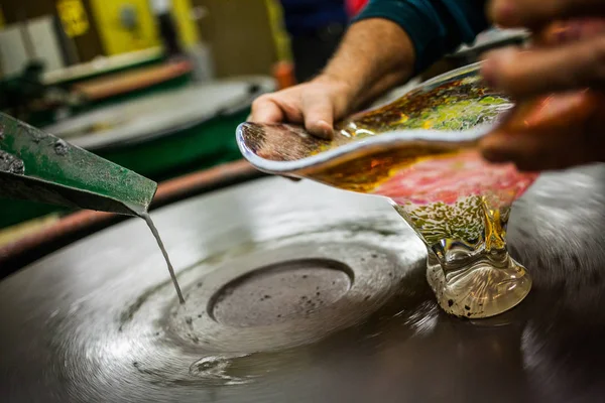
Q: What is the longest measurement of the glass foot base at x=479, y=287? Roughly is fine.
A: 4 in
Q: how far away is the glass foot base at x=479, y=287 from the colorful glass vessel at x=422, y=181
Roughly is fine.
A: 5 in
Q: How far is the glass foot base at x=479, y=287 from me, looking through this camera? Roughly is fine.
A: 35 in
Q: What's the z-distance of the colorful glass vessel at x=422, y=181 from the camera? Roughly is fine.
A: 34 in
